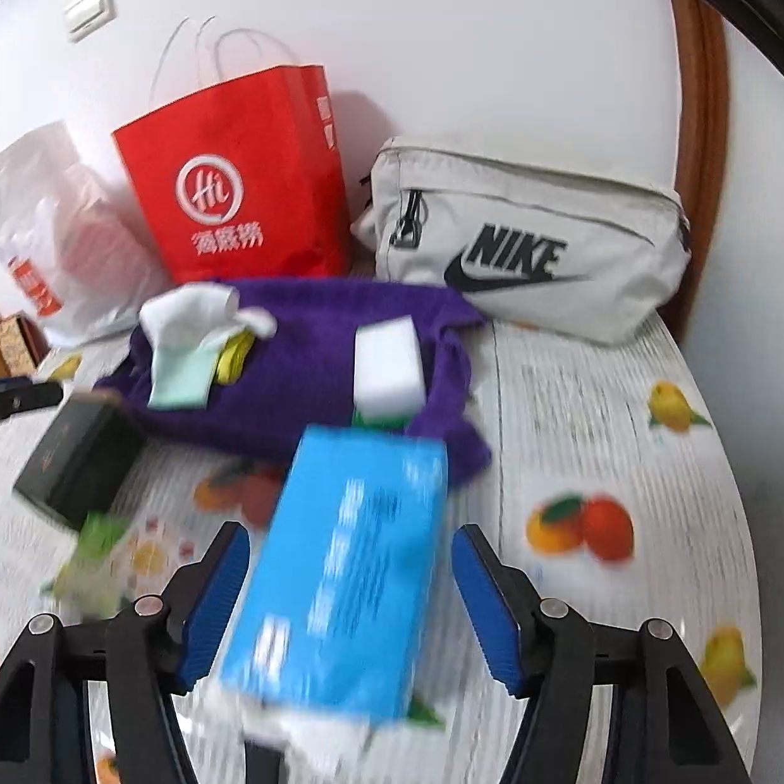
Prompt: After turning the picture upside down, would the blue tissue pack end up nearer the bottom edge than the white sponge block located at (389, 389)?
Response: no

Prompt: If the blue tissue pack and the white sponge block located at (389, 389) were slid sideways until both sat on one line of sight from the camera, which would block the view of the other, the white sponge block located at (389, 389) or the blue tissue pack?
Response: the blue tissue pack

